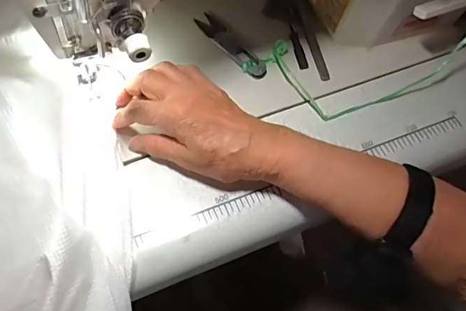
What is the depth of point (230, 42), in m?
0.432
